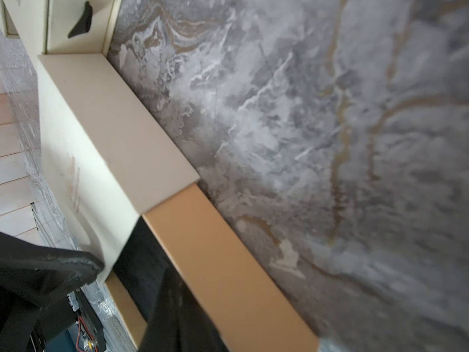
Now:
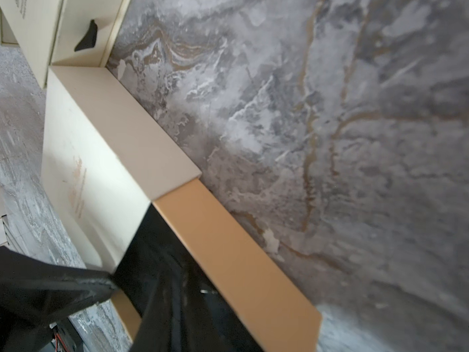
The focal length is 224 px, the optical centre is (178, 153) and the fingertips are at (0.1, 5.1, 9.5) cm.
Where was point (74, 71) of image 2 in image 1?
[66, 60]
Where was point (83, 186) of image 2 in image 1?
[78, 183]
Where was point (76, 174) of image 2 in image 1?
[71, 171]
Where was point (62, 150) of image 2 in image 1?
[57, 145]
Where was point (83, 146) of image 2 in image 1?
[75, 143]
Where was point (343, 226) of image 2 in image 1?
[384, 245]
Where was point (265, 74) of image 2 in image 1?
[283, 51]
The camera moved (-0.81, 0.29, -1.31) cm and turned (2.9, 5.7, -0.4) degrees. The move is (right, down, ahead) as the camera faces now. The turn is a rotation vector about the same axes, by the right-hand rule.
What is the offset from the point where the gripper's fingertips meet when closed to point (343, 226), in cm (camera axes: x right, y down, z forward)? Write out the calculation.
Match in image 1: (384, 245)
Lens distortion: small
With the camera's turn undone = (384, 245) rotated by (-2.9, -5.7, 0.4) degrees = (349, 252)
Disparity in y = 252 - 226 = 26 px
Pixels from centre = 252 - 153 = 99 px
Depth = (focal length * move down - pixels from centre * move ahead) / disparity = (224 * 0.29 - 99 * (-1.31)) / 26 = (64.96 - (-129.69)) / 26 = 194.65 / 26 = 7.5 cm
Right of the camera ~ 5.6 cm
Down from the camera ~ 2.3 cm
From the fingertips = (right, down, depth) - fingertips = (5.6, 2.3, 7.5) - (0.1, 5.1, 9.5) = (5.5, -2.8, -2.0) cm
Between the fingers? no
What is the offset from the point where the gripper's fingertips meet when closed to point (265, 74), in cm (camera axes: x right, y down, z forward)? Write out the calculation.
Match in image 1: (283, 51)
Lens distortion: small
With the camera's turn undone = (283, 51) rotated by (-2.9, -5.7, 0.4) degrees = (256, 69)
Disparity in x = 256 - 265 = -9 px, too small to triangulate
Depth ~ 8.3 cm
Right of the camera ~ 3.2 cm
Down from the camera ~ -2.7 cm
From the fingertips = (right, down, depth) - fingertips = (3.2, -2.7, 8.3) - (0.1, 5.1, 9.5) = (3.1, -7.8, -1.2) cm
Between the fingers? no
